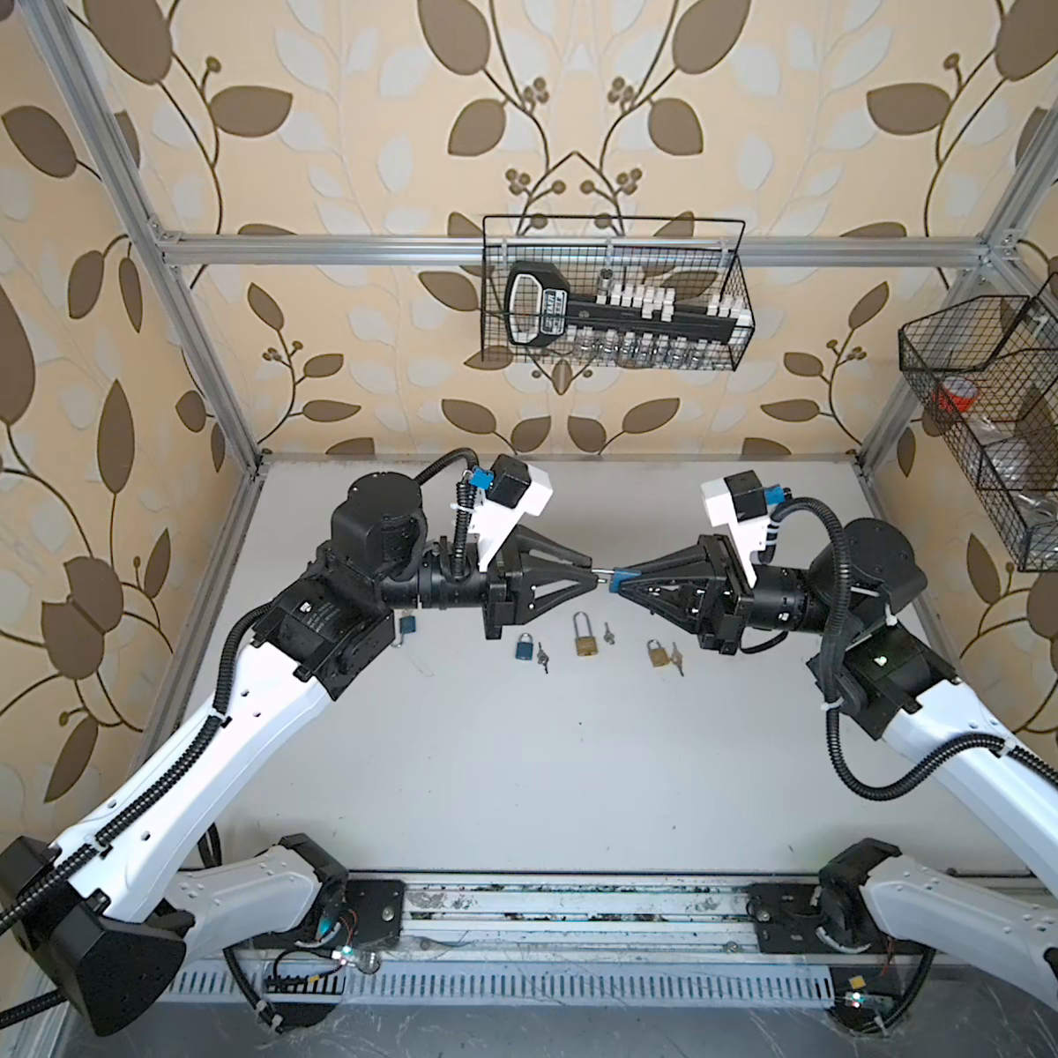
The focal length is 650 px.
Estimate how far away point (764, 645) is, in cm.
64.0
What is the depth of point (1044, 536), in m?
0.652
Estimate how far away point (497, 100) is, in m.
0.808
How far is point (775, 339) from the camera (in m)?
1.063
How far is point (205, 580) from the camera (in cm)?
112.2
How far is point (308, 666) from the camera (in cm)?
46.4
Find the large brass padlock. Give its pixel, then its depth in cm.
(586, 644), 97.2 cm
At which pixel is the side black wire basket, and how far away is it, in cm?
(1040, 410), 81.8 cm
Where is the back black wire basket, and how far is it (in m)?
(599, 293), 0.832 m
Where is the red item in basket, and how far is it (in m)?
(958, 393), 0.893 m
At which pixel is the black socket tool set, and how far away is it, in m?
(623, 321), 0.847 m
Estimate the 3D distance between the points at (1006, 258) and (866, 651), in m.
0.712
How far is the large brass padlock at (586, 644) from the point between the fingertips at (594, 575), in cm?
41.4
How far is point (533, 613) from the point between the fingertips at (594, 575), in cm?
6.6
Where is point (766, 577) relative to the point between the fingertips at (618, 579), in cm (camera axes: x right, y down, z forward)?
12.5, -0.4, -1.9
